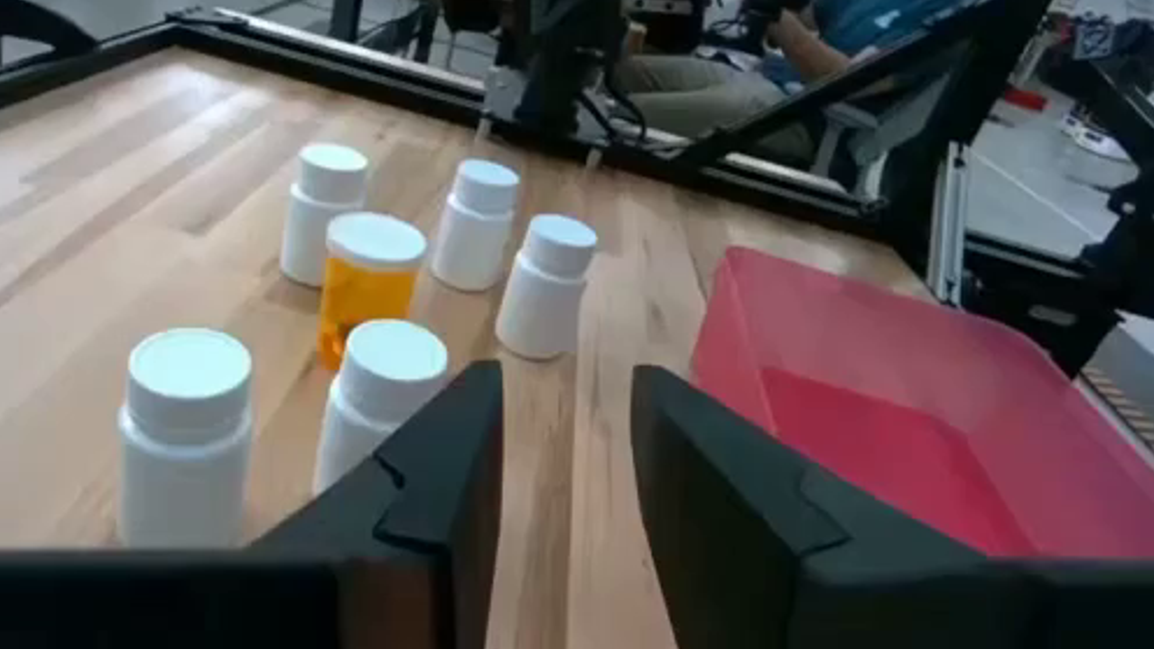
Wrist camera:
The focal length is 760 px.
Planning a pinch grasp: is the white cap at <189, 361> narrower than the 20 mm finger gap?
Nope.
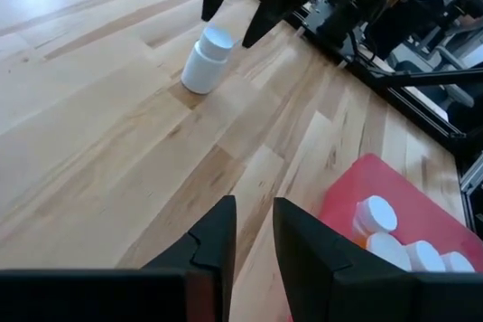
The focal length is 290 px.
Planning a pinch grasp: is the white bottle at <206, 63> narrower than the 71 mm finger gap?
Yep.
